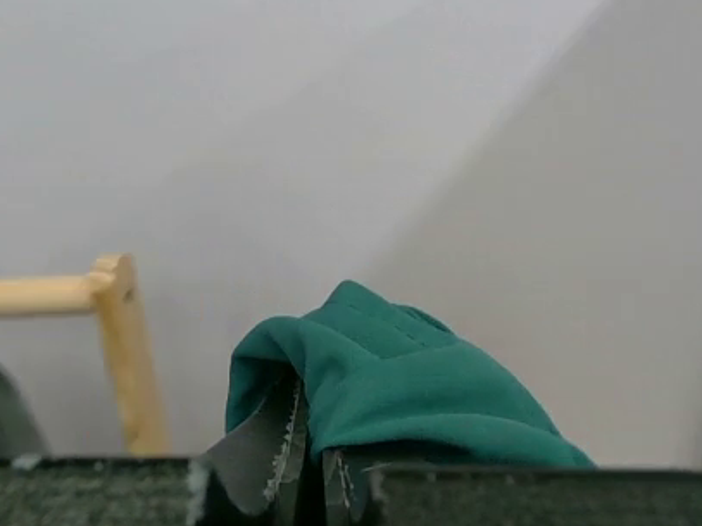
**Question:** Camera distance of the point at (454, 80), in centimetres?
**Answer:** 67.6 centimetres

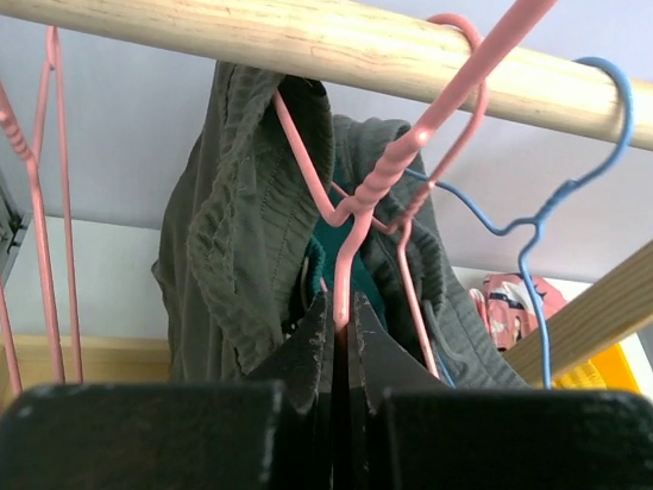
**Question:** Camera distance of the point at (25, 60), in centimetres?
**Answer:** 48.6 centimetres

